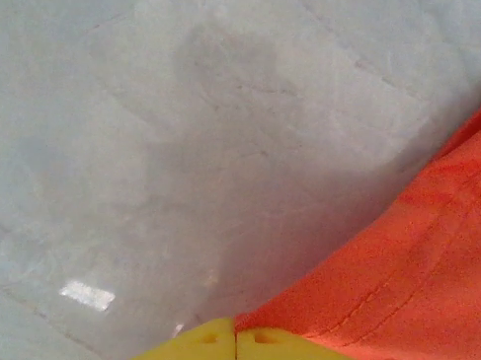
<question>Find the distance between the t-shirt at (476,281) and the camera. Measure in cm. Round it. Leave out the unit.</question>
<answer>13</answer>
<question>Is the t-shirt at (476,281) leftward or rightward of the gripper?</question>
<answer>right</answer>
